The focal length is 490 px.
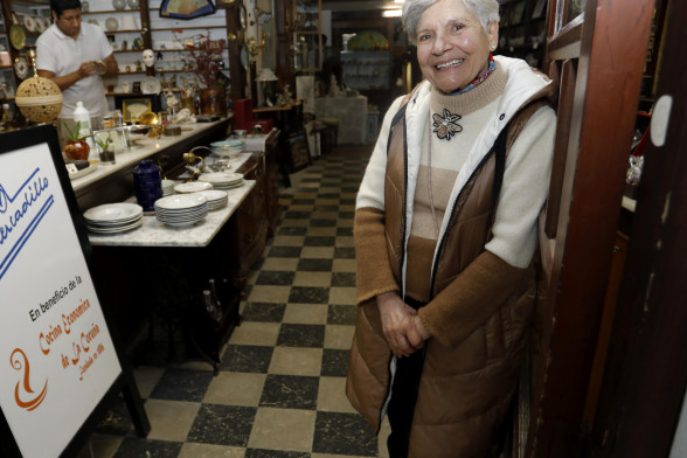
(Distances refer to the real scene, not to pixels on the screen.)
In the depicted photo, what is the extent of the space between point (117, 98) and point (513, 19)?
29.3ft

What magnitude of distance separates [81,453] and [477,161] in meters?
2.05

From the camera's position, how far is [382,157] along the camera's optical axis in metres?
1.53

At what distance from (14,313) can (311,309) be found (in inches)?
86.5

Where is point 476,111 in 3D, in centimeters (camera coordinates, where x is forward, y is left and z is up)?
(134, -33, 30)

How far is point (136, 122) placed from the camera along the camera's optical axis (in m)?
3.75

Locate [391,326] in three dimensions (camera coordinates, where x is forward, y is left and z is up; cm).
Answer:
(141, -13, -27)

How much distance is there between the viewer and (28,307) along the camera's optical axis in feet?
4.77

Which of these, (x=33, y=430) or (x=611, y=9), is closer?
(x=611, y=9)

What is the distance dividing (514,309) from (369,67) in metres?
13.2

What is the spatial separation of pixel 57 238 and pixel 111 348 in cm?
53

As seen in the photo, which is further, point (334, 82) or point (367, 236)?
point (334, 82)

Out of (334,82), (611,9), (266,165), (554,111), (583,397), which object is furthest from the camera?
(334,82)

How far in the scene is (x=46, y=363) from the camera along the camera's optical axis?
58.9 inches

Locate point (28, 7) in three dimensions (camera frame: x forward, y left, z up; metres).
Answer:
(6.30, 4.37, 3.08)

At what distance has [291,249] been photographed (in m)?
4.50

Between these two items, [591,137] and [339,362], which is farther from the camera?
[339,362]

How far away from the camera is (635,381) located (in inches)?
25.2

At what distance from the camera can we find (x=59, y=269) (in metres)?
1.62

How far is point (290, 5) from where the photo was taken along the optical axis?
8157mm

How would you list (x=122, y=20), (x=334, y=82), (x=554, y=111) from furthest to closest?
(x=334, y=82), (x=122, y=20), (x=554, y=111)

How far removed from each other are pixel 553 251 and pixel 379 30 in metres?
13.5

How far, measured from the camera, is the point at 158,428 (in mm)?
2238
